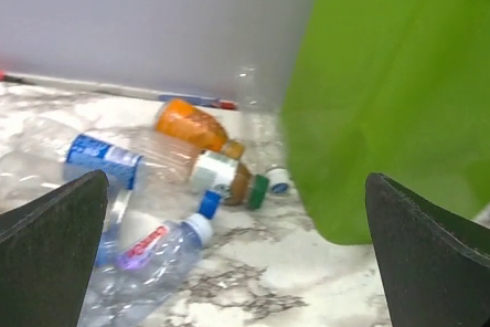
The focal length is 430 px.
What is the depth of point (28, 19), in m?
0.583
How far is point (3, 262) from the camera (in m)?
0.087
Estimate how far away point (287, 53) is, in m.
0.678
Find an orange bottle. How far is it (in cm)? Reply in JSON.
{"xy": [179, 119], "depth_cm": 54.1}
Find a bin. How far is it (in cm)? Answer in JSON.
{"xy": [451, 51], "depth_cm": 35.7}
